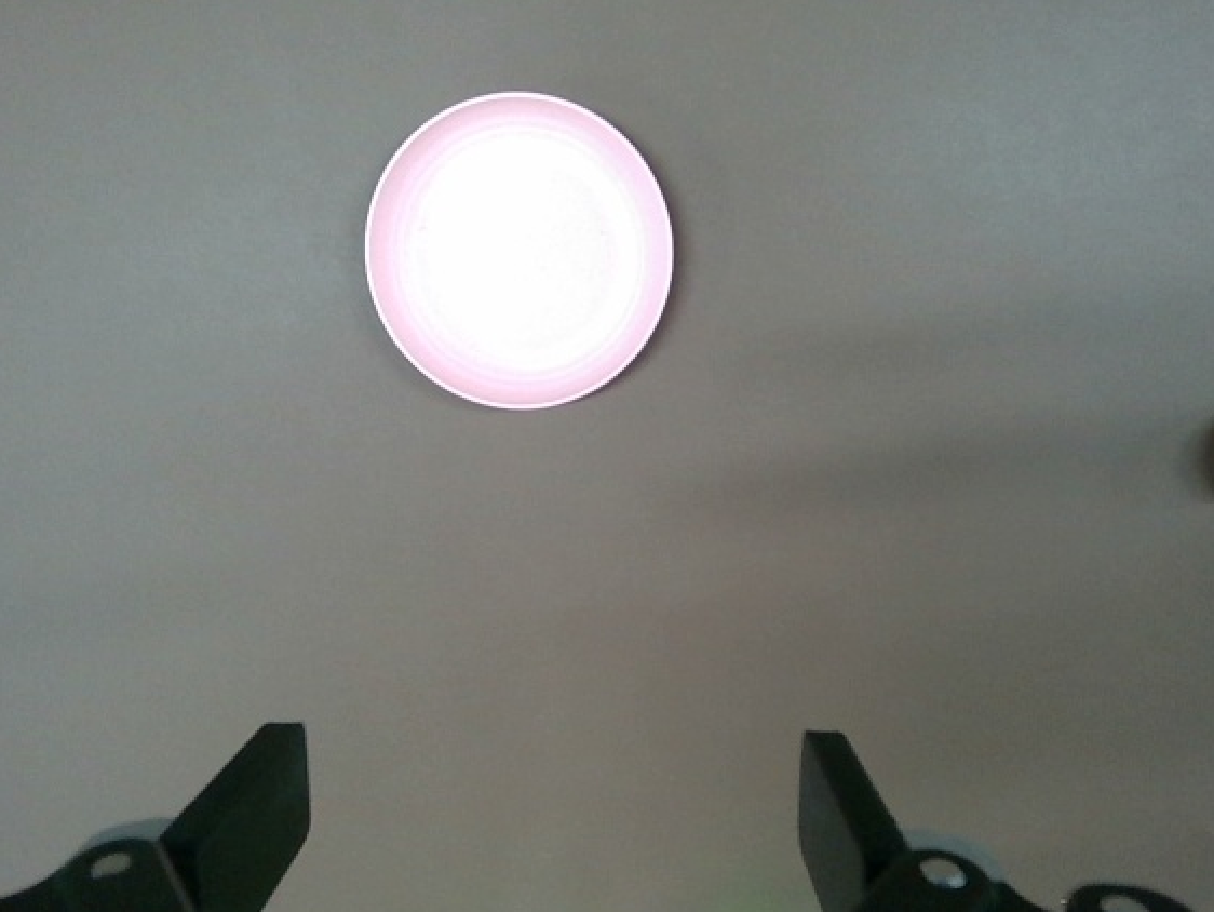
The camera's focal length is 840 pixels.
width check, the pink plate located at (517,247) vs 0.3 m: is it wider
No.
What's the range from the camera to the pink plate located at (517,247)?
That's 0.550 m.
